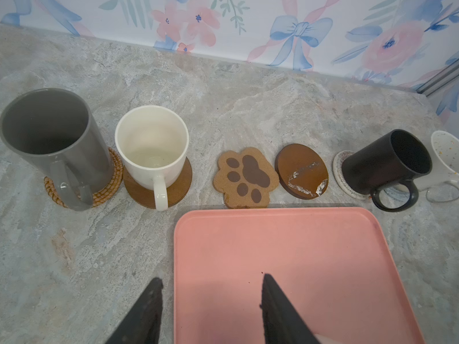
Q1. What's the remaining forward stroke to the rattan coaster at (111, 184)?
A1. In the pointing direction, the distance still to close between the jaws and the rattan coaster at (111, 184) is 19.1 centimeters.

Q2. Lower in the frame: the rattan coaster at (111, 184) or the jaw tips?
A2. The jaw tips are lower in the frame.

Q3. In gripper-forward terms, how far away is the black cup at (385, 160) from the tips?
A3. Looking down the gripper's axis, the fingertips are behind the black cup at (385, 160) by 23.8 centimeters.

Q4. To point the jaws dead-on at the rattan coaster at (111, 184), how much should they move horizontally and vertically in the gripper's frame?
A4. The sideways and vertical offset from the gripper's axis to the rattan coaster at (111, 184) is 14.8 centimeters to the left and 5.5 centimeters down.

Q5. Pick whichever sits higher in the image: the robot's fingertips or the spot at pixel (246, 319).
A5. In the image, the robot's fingertips appear higher than the spot at pixel (246, 319).

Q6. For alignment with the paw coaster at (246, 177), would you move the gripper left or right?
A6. With respect to the fingers, the paw coaster at (246, 177) is located on the right.

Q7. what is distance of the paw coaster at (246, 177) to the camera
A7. From the viewpoint of this photo, the paw coaster at (246, 177) is 34.1 centimeters away.

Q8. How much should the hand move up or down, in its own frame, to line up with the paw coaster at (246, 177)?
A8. The gripper's vertical error to the paw coaster at (246, 177), expressed in its own frame, is 6.9 centimeters down.

